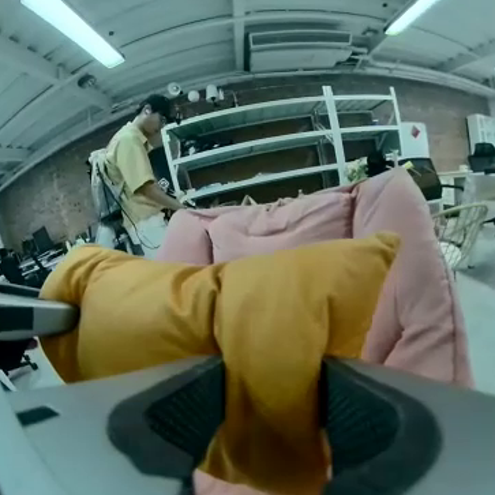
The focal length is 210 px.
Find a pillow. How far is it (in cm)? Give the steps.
Pixel: (248, 231)
Opposite edges: (210, 238), (351, 213)
Span in the image = √((351 - 210)² + (238 - 213)²) = 143 px
Actual span ≈ 34.8 cm
Depth = focal length · actual span / span in the image = 210 · 34.8 / 143 = 51.1 cm
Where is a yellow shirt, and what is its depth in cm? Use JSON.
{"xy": [127, 162], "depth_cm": 86.0}
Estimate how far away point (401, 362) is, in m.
0.247
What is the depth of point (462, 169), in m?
2.973
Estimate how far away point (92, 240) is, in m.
2.369
